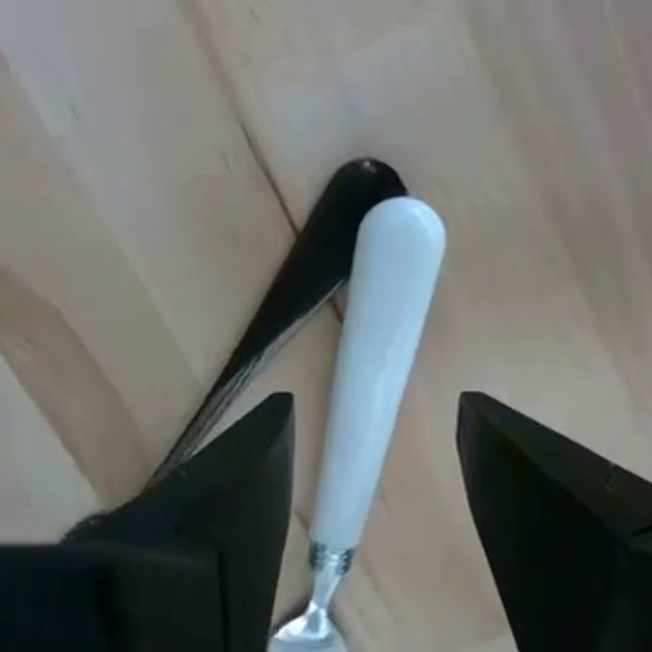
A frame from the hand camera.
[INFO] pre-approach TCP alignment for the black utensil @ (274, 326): left: 2.4 centimeters, then up: 0.6 centimeters
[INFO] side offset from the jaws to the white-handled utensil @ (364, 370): left: 0.4 centimeters
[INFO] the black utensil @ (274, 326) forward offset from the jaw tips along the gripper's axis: 3.2 centimeters
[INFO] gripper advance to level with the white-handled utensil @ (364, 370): 2.1 centimeters
